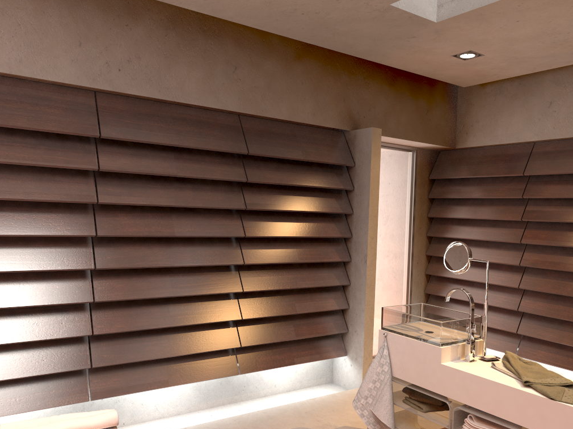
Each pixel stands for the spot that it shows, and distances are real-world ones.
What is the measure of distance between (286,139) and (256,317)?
1.30 metres

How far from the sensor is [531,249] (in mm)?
4196

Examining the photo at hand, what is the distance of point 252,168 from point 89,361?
1.60m

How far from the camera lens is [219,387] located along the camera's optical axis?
356 cm

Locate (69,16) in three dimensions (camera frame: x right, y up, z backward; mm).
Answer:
(-1222, 1118, -2834)

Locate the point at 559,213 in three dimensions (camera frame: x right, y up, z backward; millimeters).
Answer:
(2156, 9, -3976)

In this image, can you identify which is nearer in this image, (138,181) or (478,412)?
(478,412)

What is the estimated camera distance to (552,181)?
4.06 metres

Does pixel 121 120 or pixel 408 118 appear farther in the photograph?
pixel 408 118

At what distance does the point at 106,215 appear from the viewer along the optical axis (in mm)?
2966

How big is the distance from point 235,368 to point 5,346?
141cm

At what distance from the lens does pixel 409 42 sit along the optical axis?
11.2 ft

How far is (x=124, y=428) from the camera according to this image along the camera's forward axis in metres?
3.14

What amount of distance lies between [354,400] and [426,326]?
2.01ft

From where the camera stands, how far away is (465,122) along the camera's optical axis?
476 cm

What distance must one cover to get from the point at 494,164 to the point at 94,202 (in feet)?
11.1

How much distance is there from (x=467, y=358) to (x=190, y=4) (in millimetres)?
2459

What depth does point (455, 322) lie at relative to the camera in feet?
8.33

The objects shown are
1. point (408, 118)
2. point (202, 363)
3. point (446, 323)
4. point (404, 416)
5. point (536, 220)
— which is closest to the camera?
point (446, 323)

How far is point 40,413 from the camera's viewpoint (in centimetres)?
290

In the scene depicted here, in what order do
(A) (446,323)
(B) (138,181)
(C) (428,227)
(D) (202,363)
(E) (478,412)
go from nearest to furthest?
1. (E) (478,412)
2. (A) (446,323)
3. (B) (138,181)
4. (D) (202,363)
5. (C) (428,227)

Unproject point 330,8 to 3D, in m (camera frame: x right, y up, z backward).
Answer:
(0.25, 1.18, -2.88)

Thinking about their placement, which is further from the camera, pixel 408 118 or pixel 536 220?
pixel 408 118
